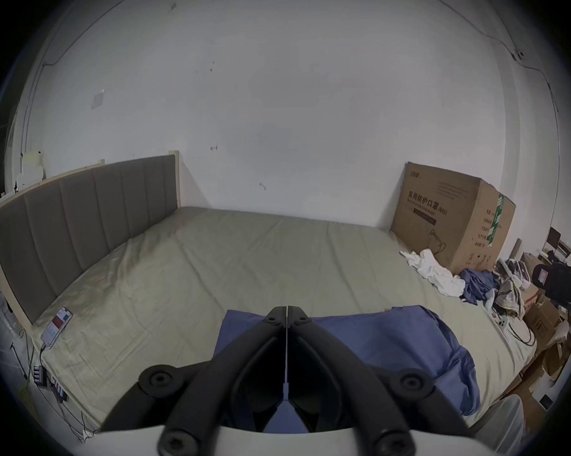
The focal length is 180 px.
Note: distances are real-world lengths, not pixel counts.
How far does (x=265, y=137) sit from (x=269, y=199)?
388 mm

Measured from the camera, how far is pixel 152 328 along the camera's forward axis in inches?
12.10

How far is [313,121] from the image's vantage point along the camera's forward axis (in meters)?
0.94

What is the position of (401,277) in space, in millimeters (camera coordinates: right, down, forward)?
(471, 198, 619)

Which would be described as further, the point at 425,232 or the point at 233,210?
the point at 233,210

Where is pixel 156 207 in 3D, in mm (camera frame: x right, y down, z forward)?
(-727, -118, 849)

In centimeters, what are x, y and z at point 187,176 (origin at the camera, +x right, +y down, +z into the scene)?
(-65.7, -34.9, 107.5)

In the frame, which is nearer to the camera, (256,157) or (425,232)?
(425,232)

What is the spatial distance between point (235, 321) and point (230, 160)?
37.25 inches

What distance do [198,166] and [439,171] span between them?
1424 millimetres

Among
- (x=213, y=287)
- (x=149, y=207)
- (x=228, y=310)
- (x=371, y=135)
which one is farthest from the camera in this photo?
(x=371, y=135)

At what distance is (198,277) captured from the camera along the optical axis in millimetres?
509

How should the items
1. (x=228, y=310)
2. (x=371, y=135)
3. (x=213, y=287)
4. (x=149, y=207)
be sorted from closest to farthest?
(x=228, y=310) < (x=213, y=287) < (x=149, y=207) < (x=371, y=135)

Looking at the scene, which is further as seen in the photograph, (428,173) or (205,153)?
(205,153)

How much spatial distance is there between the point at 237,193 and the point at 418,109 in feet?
4.54

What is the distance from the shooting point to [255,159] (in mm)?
1039

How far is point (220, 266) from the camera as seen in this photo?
0.58m

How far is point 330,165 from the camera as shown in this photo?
40.99 inches

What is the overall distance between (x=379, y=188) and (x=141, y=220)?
141.8 cm

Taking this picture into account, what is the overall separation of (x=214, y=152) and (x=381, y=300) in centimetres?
116.1

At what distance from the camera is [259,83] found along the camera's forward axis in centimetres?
85.0

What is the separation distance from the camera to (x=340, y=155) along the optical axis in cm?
101.6

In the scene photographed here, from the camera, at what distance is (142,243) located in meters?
0.63
